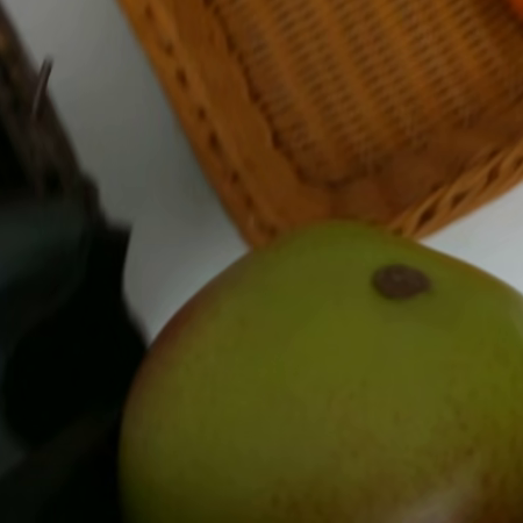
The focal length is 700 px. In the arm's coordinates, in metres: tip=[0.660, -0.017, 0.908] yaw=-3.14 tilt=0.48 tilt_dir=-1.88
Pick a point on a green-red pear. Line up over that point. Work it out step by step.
Green-red pear: at (351, 396)
Spot straight below the gripper: (355, 420)
Error right in the image ≈ -0.008 m
Error up in the image ≈ 0.010 m
Image right, in the arm's axes = (cos(yaw), sin(yaw)) = (cos(-3.14), sin(-3.14)) = (-1.000, -0.002)
Image up, in the arm's axes = (-sin(yaw), cos(yaw)) = (0.002, -1.000)
Move = error right * image right + error up * image up = -0.008 * (-1.000, -0.002) + 0.010 * (0.002, -1.000) = (0.008, -0.010) m
Goal = tip + move = (0.660, -0.017) + (0.008, -0.010) = (0.668, -0.027) m
Distance to move = sqrt(0.008^2 + (-0.010)^2) = 0.013 m
Lined up before the move (within 0.02 m)? 0.013 < 0.02, so yes
